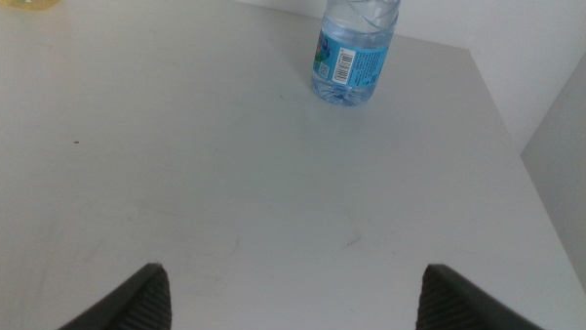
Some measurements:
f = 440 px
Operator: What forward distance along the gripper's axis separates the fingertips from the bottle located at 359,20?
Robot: 29.9 centimetres
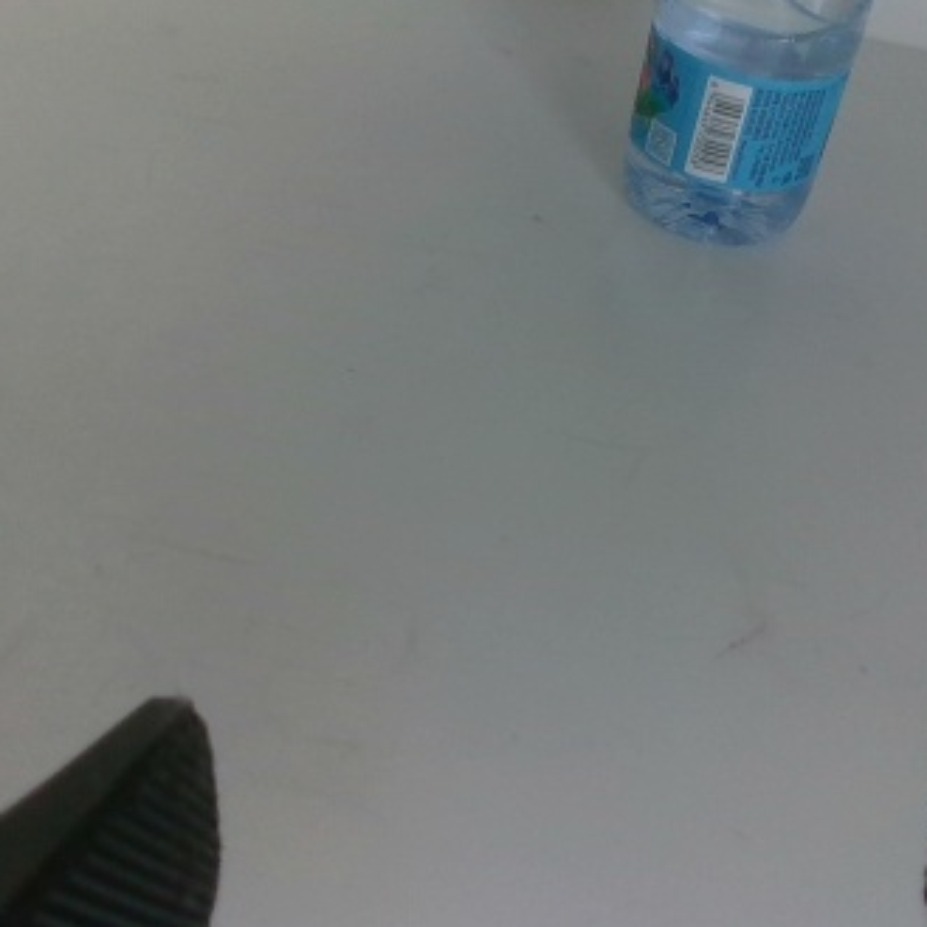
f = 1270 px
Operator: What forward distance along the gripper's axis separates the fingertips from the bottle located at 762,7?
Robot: 29.8 centimetres
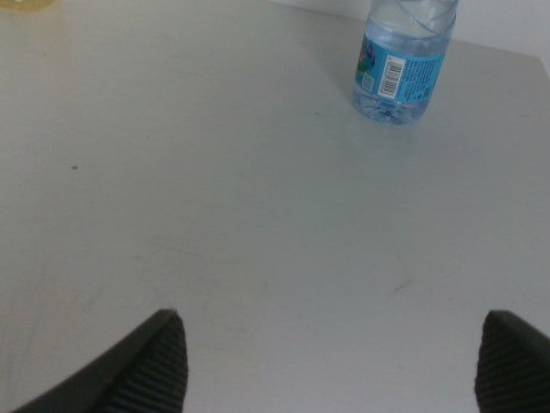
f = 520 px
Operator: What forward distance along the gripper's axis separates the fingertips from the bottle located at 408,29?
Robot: 29.8 centimetres
